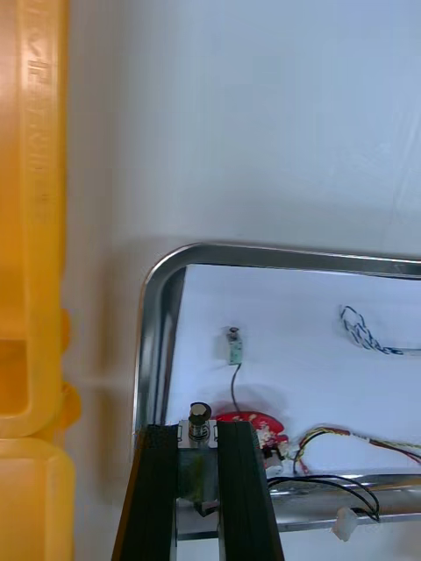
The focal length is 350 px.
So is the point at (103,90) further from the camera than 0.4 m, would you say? No.
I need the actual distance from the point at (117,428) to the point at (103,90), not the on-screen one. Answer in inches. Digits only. 9.5
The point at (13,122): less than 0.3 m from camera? Yes.
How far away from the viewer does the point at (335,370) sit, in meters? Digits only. 0.285
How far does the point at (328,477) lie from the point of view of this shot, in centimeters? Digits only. 33.0
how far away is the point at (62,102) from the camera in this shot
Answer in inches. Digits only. 5.3
